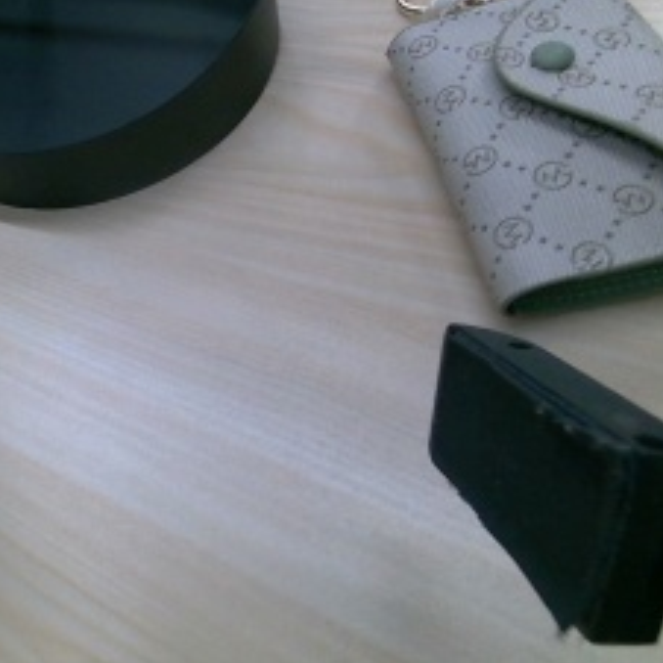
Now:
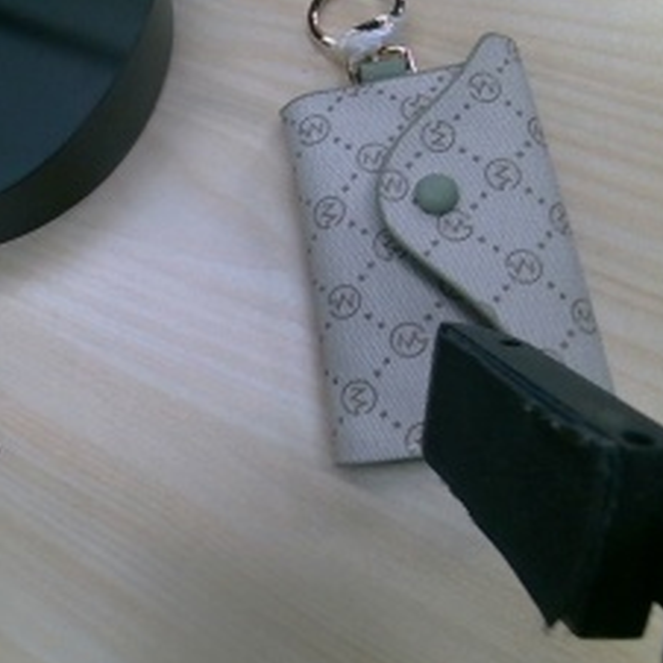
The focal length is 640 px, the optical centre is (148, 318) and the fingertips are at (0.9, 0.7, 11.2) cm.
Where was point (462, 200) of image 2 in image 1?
[578, 59]
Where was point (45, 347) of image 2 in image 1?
[185, 263]
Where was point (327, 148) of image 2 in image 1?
[438, 55]
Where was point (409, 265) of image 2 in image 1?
[539, 117]
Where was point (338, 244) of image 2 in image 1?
[464, 119]
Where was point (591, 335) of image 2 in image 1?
out of view
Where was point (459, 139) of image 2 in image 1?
[562, 21]
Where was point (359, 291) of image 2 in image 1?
[493, 147]
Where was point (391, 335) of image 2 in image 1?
[534, 174]
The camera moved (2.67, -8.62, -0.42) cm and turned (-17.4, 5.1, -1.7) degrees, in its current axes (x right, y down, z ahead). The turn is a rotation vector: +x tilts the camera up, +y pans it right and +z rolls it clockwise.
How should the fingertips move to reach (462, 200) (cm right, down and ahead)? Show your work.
In image 1: (578, 59)
Lens distortion: small
Corrected for the turn = (578, 59) rotated by (17.4, -5.1, 1.7) degrees = (581, -167)
Parallax in y = -167 − 200 = -367 px
Pixels from centre = -167 − 318 = -485 px
Depth = (focal length × move down − pixels from centre × move ahead) ÷ parallax = (640 × (-8.62) − (-485) × (-0.42)) ÷ (-367) = (-5516.8 − 203.7) ÷ (-367) = -5720.5 ÷ (-367) = 15.6 cm
Right of the camera = (x − centre x) × depth ÷ focal length = (462 − 148) × 15.6 ÷ 640 = 7.7 cm
Down from the camera = (y − centre y) × depth ÷ focal length = (200 − 318) × 15.6 ÷ 640 = -2.9 cm
Offset = (right, down, depth) − fingertips = (7.7, -2.9, 15.6) − (0.9, 0.7, 11.2) = (6.8, -3.6, 4.4) cm
Is that point where the fingertips would close? no
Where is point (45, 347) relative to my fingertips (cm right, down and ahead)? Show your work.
In image 1: (185, 263)
Lens distortion: small
Corrected for the turn = (185, 263) rotated by (17.4, -5.1, 1.7) degrees = (133, 56)
Parallax in y = 56 − 347 = -291 px
Pixels from centre = 56 − 318 = -262 px
Depth = (focal length × move down − pixels from centre × move ahead) ÷ parallax = (640 × (-8.62) − (-262) × (-0.42)) ÷ (-291) = (-5516.8 − 110.04) ÷ (-291) = -5626.84 ÷ (-291) = 19.3 cm
Right of the camera = (x − centre x) × depth ÷ focal length = (45 − 148) × 19.3 ÷ 640 = -3.1 cm
Down from the camera = (y − centre y) × depth ÷ focal length = (347 − 318) × 19.3 ÷ 640 = 0.9 cm
Offset = (right, down, depth) − fingertips = (-3.1, 0.9, 19.3) − (0.9, 0.7, 11.2) = (-4.0, 0.2, 8.1) cm
Is that point where the fingertips would close? no
